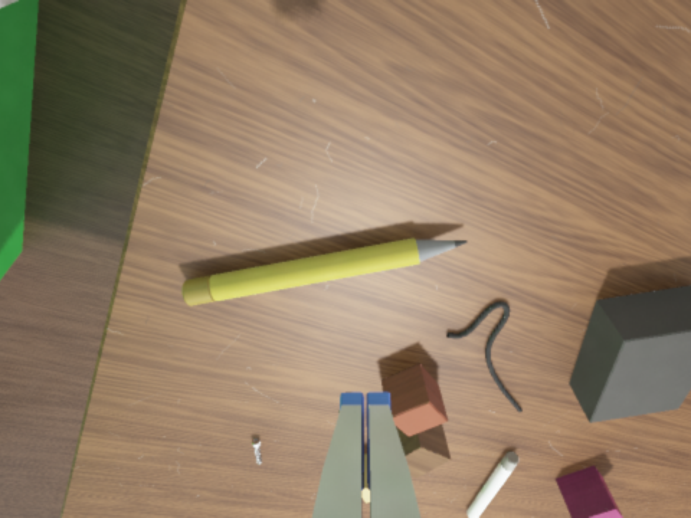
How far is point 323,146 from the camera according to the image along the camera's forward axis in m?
0.184

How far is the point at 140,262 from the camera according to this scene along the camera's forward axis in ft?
0.711

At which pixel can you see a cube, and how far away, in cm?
(425,449), 29.4 cm

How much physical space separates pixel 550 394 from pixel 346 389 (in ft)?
0.505

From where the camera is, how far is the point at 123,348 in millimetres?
256

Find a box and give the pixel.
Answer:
(645, 351)

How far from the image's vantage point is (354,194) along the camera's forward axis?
0.658 feet

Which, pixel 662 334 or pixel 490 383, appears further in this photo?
pixel 490 383

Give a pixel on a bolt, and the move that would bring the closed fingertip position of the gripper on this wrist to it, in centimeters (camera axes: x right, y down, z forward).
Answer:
(256, 449), offset (-7.0, 9.8, 19.8)

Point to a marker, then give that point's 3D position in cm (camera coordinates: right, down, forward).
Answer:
(313, 269), at (-1.5, 0.5, 21.3)

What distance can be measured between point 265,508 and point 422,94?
1.281 feet

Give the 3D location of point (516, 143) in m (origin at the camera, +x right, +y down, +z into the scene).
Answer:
(0.073, -0.050, 0.189)

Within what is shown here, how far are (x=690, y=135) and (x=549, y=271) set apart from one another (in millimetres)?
89

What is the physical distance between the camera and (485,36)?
161 millimetres

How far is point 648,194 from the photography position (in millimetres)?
212

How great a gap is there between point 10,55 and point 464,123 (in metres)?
0.828

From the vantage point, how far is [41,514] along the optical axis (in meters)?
1.952

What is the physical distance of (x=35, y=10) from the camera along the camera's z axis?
2.461ft

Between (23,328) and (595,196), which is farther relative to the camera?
(23,328)

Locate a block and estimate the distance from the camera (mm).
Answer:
[415,400], 269 mm

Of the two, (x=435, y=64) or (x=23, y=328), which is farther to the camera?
(x=23, y=328)

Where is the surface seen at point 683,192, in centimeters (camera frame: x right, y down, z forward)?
(16.6, -3.3, 21.2)
